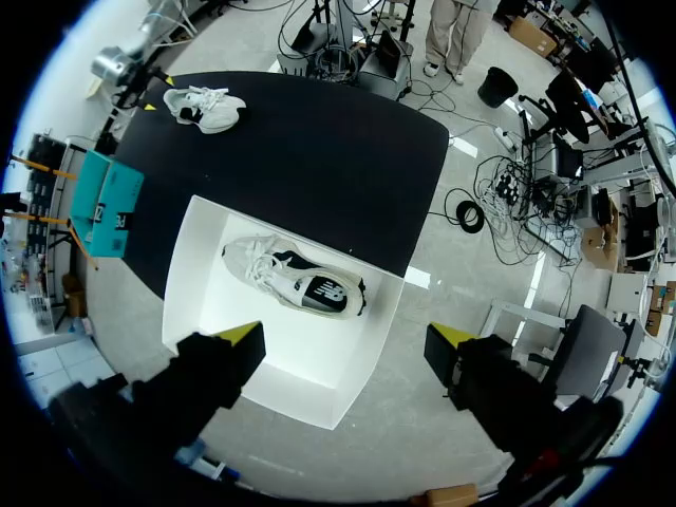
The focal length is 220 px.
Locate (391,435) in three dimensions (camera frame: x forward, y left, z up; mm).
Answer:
(1168, -358, -1356)

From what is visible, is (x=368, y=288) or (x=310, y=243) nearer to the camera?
(x=310, y=243)

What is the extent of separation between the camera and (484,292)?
1.174 meters

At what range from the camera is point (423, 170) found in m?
0.444

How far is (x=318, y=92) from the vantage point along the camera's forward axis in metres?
0.458

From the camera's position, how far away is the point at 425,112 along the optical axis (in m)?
1.207

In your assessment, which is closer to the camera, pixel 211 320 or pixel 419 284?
pixel 211 320

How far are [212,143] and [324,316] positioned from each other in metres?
0.509

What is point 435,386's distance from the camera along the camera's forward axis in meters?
1.171

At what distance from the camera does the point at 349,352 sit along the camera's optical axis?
442 millimetres

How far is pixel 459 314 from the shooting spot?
117.8cm

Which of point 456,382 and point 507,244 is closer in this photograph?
point 456,382

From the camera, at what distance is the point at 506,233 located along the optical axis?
1.170 metres

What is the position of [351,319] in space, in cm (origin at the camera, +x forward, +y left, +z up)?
(44.4, -1.9, -14.5)

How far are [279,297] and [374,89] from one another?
46.76 inches

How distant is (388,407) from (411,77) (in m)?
2.311

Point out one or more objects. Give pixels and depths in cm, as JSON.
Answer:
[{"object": "boxed shoe", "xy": [295, 280], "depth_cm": 35.1}, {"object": "shoebox", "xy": [202, 284], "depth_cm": 42.9}]

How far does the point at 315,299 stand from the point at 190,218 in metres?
0.276
